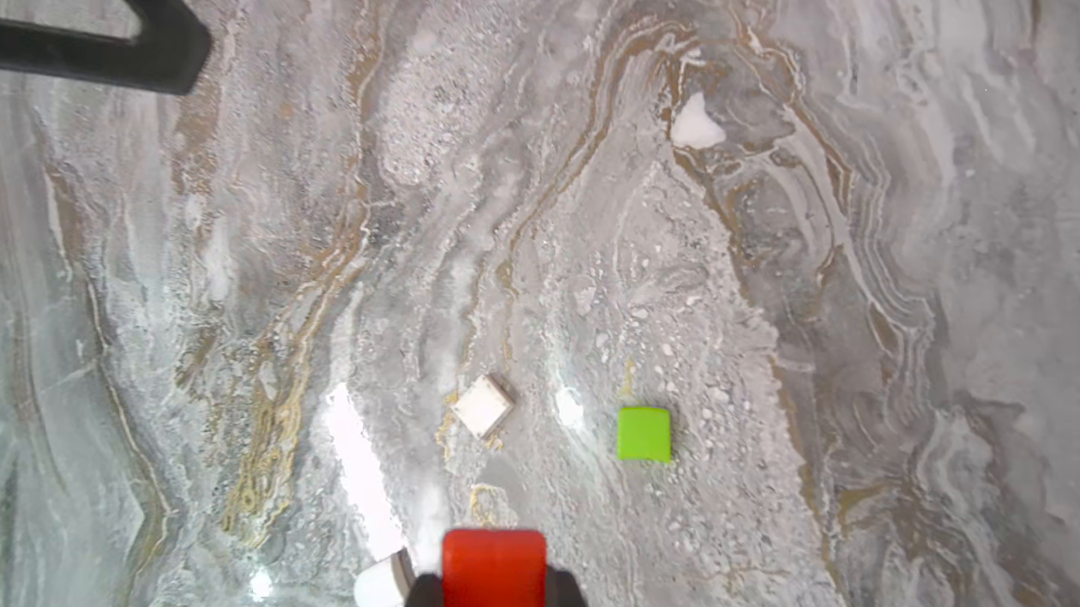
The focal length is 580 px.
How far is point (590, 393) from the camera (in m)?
0.216
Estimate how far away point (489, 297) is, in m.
0.233
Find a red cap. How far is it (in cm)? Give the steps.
Position in the image: (493, 580)
Edge pixels: (443, 593), (544, 593)
Span in pixels = 544 - 443 = 101 px
Actual span ≈ 1.6 cm
Distance = focal length · actual span / span in pixels = 580 · 1.6 / 101 = 9.2 cm
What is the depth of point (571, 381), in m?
0.219
